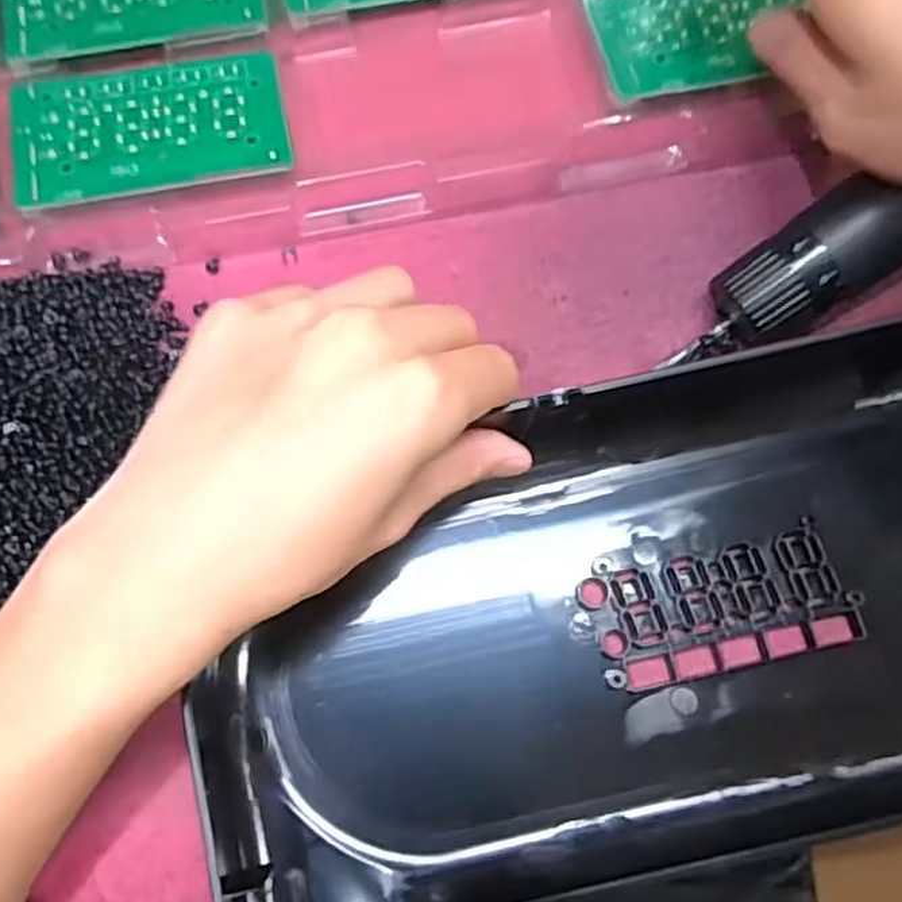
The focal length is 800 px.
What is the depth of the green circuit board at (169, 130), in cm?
31.1
